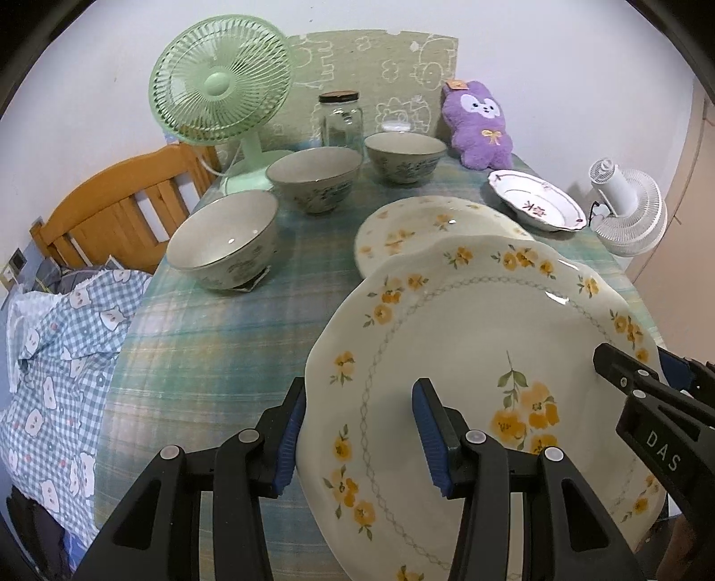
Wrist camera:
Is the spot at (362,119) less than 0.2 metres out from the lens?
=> No
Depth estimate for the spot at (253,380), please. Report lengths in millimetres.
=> ~216 millimetres
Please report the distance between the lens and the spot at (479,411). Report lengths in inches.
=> ~4.8 inches
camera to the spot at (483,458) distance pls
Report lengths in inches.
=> ~2.5 inches
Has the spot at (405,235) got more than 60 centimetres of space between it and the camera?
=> No
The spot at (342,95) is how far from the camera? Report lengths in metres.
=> ~0.356 metres
